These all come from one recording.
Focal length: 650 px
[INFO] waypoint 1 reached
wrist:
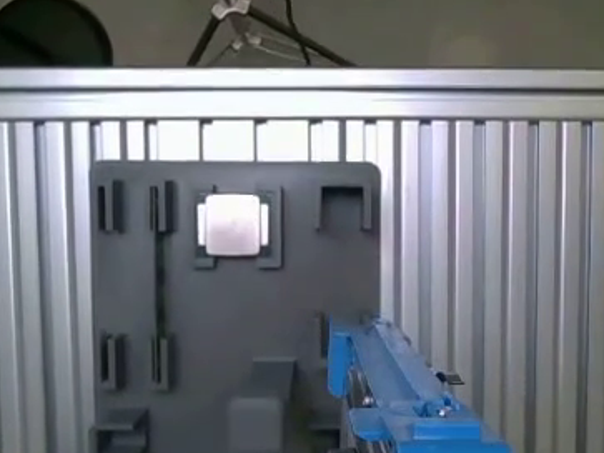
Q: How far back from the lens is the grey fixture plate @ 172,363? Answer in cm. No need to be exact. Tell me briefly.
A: It's about 47 centimeters away.
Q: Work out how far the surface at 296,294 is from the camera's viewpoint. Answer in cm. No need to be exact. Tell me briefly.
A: Close to 47 centimeters.
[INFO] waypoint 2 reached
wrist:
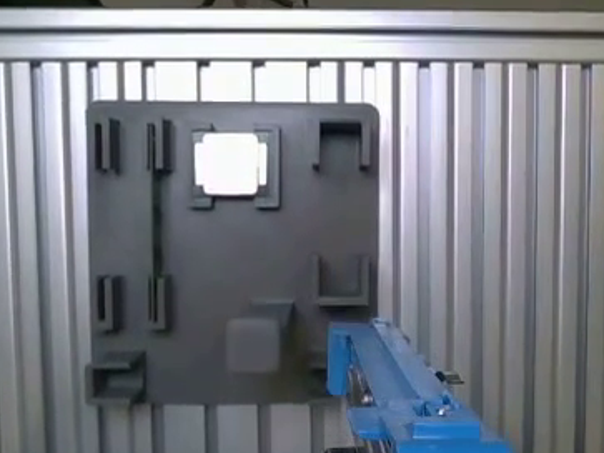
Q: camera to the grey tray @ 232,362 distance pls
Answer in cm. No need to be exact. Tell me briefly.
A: Approximately 34 centimeters.
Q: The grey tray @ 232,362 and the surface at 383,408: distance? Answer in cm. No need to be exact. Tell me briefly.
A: Approximately 21 centimeters.
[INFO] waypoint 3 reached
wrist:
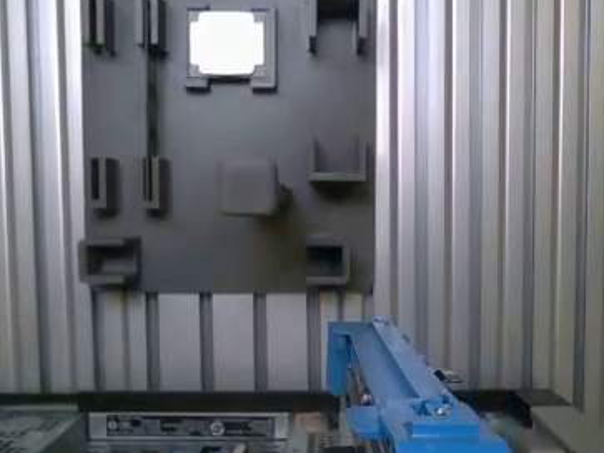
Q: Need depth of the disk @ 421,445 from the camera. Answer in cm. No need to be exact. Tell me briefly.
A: Roughly 11 centimeters from the viewpoint.
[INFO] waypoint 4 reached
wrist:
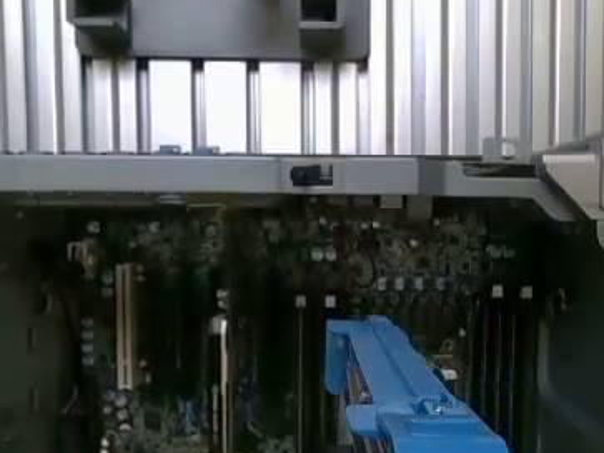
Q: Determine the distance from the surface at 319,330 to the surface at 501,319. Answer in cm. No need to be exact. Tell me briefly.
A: I'd say 13 centimeters.
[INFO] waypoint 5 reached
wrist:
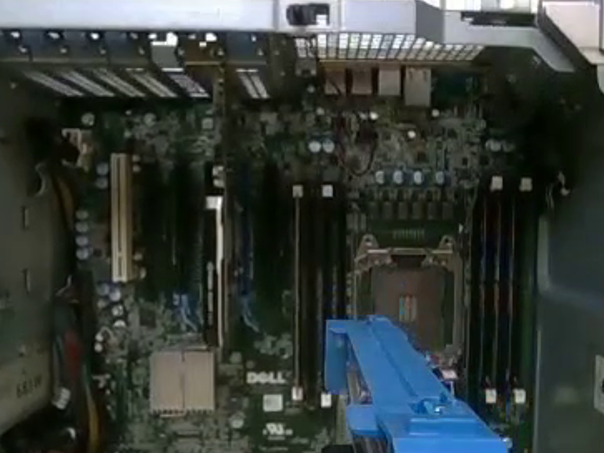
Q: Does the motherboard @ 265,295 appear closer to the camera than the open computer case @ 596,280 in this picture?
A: no
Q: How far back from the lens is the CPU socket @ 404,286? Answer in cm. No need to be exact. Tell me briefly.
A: Close to 45 centimeters.
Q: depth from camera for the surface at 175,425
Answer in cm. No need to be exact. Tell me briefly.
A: I'd say 46 centimeters.
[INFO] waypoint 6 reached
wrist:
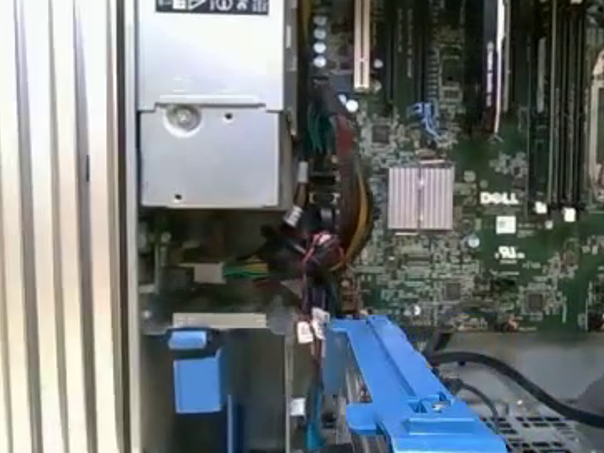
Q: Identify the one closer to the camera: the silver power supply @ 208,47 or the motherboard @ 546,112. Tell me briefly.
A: That's the silver power supply.
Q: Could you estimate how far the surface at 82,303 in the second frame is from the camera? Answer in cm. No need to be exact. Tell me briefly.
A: Depth: 48 centimeters.
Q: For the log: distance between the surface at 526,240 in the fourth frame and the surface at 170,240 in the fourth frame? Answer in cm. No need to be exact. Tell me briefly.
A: approx 25 centimeters
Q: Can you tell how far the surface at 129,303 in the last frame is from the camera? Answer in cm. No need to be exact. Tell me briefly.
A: It's about 30 centimeters away.
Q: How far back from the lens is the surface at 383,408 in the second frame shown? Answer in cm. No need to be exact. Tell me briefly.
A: 13 centimeters.
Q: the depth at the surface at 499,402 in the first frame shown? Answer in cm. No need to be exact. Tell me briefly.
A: About 47 centimeters from the camera.
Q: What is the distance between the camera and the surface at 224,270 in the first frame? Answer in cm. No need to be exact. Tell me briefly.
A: Around 47 centimeters.
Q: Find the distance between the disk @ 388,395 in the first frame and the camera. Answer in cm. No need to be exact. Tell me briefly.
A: It's roughly 14 centimeters from the lens.
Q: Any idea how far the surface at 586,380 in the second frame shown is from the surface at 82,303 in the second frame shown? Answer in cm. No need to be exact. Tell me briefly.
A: I get 38 centimeters.
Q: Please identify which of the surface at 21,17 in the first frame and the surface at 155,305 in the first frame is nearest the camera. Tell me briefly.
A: The closer one is the surface at 155,305 in the first frame.
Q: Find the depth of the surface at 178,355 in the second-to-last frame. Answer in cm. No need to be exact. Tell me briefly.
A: Roughly 46 centimeters.
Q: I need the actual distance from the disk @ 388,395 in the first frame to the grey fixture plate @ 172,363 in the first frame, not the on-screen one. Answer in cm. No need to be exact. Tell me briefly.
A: Around 35 centimeters, point to point.
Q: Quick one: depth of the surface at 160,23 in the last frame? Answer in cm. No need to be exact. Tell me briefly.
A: Around 30 centimeters.
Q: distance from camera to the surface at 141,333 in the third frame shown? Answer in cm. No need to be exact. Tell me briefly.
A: Its depth is about 48 centimeters.
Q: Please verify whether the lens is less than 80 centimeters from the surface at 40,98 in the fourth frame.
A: yes
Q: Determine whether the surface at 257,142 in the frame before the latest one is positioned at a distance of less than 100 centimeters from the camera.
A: yes
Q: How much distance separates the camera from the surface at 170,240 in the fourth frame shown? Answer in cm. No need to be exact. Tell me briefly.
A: The camera is 46 centimeters from the surface at 170,240 in the fourth frame shown.
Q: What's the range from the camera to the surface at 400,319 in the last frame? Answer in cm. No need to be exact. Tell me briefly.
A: Around 45 centimeters.
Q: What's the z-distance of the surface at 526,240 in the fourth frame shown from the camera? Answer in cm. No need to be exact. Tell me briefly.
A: Roughly 45 centimeters from the viewpoint.
